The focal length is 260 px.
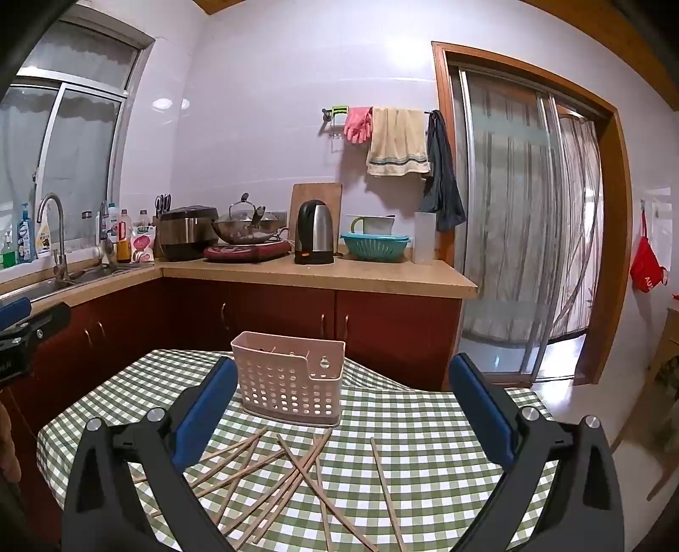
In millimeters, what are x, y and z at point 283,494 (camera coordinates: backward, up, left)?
(-260, -277, 78)

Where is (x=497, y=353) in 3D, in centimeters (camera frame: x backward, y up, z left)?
(-150.8, -45.6, -106.0)

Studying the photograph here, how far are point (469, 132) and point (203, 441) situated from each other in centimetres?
155.8

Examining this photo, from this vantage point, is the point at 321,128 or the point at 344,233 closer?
the point at 344,233

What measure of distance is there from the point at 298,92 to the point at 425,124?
2.340ft

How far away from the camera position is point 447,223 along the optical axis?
42.57 inches

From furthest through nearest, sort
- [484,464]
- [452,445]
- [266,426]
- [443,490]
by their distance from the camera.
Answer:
[266,426] → [452,445] → [484,464] → [443,490]

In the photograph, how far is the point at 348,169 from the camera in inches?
47.56

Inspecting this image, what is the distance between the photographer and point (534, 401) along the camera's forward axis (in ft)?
1.379

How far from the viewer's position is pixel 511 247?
4.484 ft

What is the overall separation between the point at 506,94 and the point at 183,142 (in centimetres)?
220.7

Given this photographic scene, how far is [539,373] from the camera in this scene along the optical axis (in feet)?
4.738

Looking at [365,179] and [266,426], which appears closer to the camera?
[266,426]

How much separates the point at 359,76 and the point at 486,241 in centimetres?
120.7

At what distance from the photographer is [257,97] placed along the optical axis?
1.180 meters

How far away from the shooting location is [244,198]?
960 millimetres

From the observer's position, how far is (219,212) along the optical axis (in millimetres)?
1369
